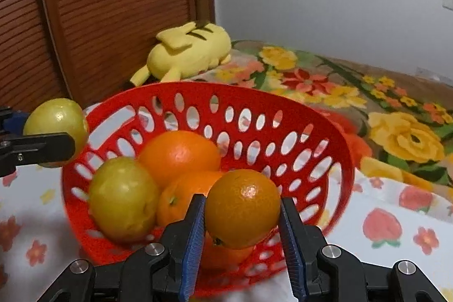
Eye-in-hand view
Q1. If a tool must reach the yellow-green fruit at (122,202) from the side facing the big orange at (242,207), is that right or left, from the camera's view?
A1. right

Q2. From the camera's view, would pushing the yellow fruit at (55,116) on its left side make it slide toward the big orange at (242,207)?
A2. yes

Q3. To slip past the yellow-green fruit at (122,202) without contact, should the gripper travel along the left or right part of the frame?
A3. right

